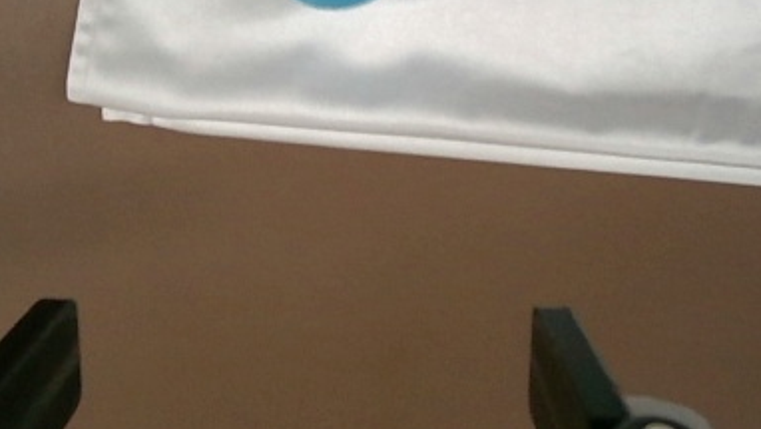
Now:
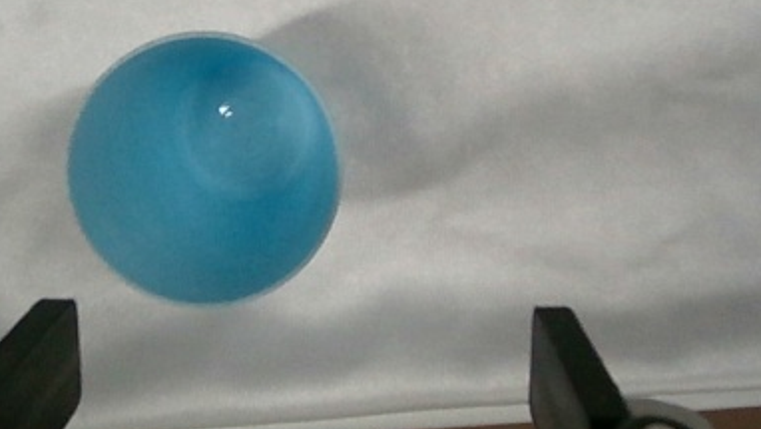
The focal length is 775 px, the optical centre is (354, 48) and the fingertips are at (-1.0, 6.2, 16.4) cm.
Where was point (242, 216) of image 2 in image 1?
out of view
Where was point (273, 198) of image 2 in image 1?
out of view
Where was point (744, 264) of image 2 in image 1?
[661, 78]
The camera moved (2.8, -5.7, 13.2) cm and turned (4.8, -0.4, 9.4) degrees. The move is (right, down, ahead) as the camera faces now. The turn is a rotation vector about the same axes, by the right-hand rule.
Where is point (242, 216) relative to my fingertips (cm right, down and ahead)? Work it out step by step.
Same point in image 1: out of view, so can't triangulate
Depth by eye ≈ 27.1 cm
Right of the camera = (x - centre x) * depth / focal length = (242 - 354) * 27.1 / 775 = -3.9 cm
Down from the camera = (y - centre y) * depth / focal length = (216 - 48) * 27.1 / 775 = 5.9 cm
Offset = (right, down, depth) - fingertips = (-3.9, 5.9, 27.1) - (-1.0, 6.2, 16.4) = (-2.9, -0.3, 10.7) cm
Is that point where the fingertips would close? no
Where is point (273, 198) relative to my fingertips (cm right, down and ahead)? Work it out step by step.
Same point in image 1: out of view, so can't triangulate
Depth by eye ≈ 28.2 cm
Right of the camera = (x - centre x) * depth / focal length = (273 - 354) * 28.2 / 775 = -2.9 cm
Down from the camera = (y - centre y) * depth / focal length = (198 - 48) * 28.2 / 775 = 5.5 cm
Offset = (right, down, depth) - fingertips = (-2.9, 5.5, 28.2) - (-1.0, 6.2, 16.4) = (-1.9, -0.7, 11.8) cm
Is that point where the fingertips would close? no
